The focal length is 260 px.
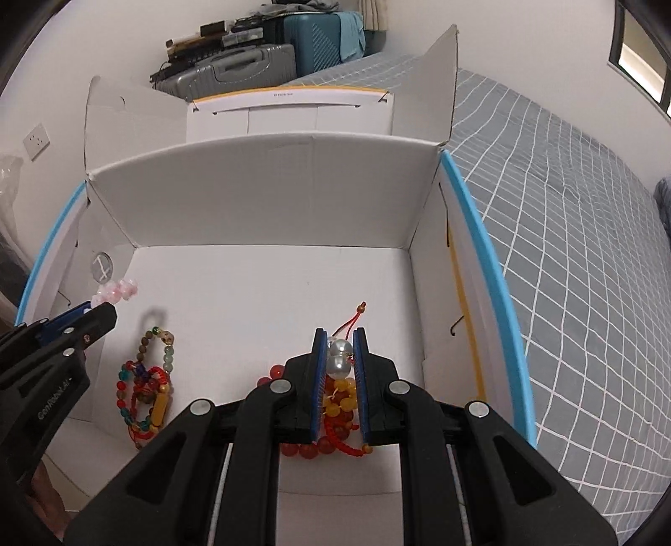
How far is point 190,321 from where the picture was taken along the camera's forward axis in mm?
206

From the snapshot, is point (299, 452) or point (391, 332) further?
point (391, 332)

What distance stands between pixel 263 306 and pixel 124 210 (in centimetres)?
19.2

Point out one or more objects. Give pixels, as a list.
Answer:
- grey checked cover [566,210]

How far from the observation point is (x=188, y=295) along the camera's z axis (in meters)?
0.220

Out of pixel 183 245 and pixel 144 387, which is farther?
pixel 183 245

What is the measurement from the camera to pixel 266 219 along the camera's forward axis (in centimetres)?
22.4

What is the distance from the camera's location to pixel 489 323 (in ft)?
0.342

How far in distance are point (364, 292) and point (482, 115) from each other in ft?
2.279

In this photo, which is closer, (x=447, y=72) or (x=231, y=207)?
(x=447, y=72)

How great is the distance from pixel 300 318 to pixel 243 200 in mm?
113

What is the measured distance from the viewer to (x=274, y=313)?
21.5 centimetres

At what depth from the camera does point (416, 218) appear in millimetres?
219

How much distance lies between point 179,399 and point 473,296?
0.229 meters

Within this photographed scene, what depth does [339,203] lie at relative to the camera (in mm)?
209

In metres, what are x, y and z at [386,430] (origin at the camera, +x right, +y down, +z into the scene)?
(0.012, 0.044, 0.062)

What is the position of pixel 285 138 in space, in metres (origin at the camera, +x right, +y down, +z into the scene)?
(-0.039, -0.093, 0.158)

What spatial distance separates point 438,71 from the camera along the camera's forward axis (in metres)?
0.159
